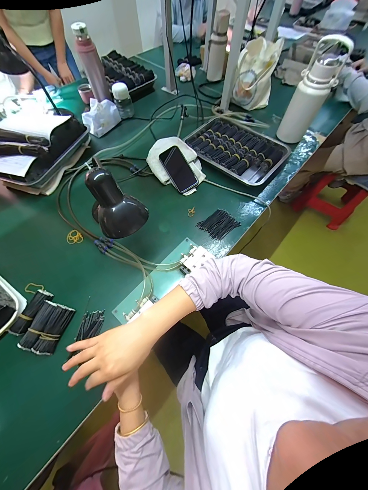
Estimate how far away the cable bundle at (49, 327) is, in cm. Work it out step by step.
Opposite edges: (59, 304), (33, 353)
True size parallel to the image plane ≈ 13.2 cm
Size in pixels = √((59 − 33)² + (353 − 304)²) = 55 px
Focal length ≈ 180 px
Depth = focal length × true size / size in pixels = 180 × 13.2 / 55 = 43.2 cm
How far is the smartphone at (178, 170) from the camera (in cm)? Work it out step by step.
Opposite edges: (166, 150), (190, 190)
True size parallel to the image plane ≈ 16.4 cm
Size in pixels = √((190 − 166)² + (190 − 150)²) = 47 px
Depth = focal length × true size / size in pixels = 180 × 16.4 / 47 = 62.8 cm
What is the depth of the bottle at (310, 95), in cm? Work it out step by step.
Opposite edges: (343, 35), (283, 142)
True size parallel to the image plane ≈ 43.0 cm
Size in pixels = √((343 − 283)² + (142 − 35)²) = 123 px
Depth = focal length × true size / size in pixels = 180 × 43.0 / 123 = 62.9 cm
